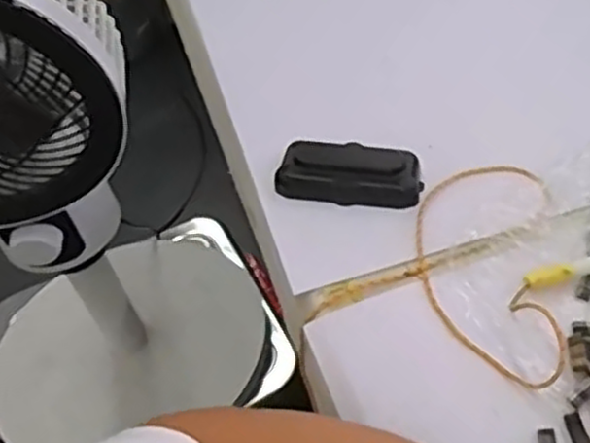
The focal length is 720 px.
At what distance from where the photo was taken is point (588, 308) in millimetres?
455

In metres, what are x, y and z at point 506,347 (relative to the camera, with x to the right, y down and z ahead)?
(0.134, 0.079, 0.440)

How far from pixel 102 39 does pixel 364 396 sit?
0.279 meters

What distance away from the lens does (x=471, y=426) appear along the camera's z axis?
0.422m

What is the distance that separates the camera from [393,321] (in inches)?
18.32

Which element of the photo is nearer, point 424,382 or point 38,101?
point 424,382

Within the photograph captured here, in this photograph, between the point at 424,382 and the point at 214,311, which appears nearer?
the point at 424,382

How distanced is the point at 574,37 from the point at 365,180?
43.4 centimetres

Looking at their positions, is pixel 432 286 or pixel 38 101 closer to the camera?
pixel 432 286

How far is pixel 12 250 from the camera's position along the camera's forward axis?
597 millimetres

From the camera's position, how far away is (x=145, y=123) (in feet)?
7.037

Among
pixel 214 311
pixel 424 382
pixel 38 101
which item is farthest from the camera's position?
pixel 214 311

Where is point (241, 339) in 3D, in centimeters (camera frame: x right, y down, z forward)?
(-5.5, 13.0, 82.8)

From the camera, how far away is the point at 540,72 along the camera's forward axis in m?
0.828

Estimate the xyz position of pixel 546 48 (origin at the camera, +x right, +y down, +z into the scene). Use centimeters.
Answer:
(30.4, -20.9, 82.0)

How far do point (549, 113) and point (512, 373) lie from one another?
0.494 meters

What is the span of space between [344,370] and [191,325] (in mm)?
393

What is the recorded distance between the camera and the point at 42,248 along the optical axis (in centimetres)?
60.5

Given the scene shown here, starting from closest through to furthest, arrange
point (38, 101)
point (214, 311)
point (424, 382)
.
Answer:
point (424, 382) < point (38, 101) < point (214, 311)

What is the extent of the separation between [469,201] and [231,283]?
0.383 metres

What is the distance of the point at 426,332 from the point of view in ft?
1.501

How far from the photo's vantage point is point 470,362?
1.446ft

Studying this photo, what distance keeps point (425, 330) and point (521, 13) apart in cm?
52.1
